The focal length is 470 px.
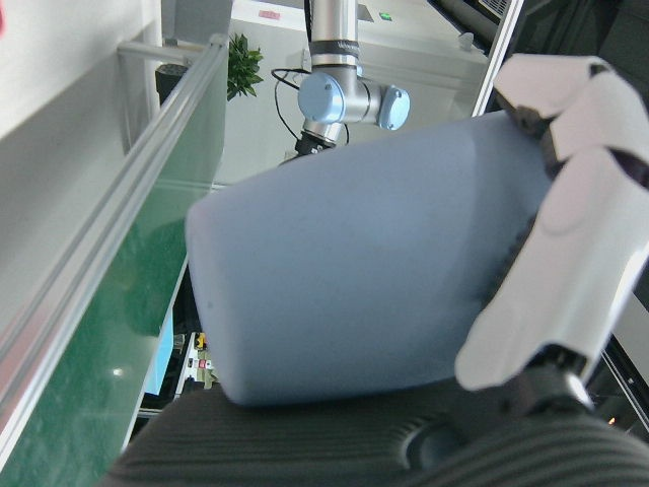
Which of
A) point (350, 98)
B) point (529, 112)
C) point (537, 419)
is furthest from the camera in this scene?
point (350, 98)

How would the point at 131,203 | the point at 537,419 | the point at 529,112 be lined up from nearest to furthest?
the point at 537,419
the point at 529,112
the point at 131,203

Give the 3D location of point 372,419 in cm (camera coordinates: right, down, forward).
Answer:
(0.9, 3.3, 8.9)

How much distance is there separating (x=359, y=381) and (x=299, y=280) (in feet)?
0.09

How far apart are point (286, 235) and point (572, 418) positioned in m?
0.06

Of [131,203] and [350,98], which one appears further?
[350,98]

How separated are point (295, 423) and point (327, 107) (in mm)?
678

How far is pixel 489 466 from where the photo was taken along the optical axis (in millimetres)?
65

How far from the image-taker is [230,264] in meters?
0.10

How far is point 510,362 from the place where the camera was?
0.07 m

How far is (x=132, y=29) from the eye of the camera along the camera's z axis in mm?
763

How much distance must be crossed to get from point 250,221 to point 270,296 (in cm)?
1.8

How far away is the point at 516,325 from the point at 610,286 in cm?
1.5

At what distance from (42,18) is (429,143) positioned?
573 millimetres

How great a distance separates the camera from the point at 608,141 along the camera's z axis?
7.7 cm

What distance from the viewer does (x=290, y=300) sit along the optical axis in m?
0.10

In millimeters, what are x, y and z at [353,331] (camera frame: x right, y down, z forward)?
(6, 18, 100)

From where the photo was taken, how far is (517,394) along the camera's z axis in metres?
0.07

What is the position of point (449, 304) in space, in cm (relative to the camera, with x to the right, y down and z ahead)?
(2.7, 1.3, 10.3)

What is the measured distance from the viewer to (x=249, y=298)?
0.10 metres

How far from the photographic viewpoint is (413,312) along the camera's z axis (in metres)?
0.10

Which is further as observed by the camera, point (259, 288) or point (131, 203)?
point (131, 203)

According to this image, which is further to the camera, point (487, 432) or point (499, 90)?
point (499, 90)
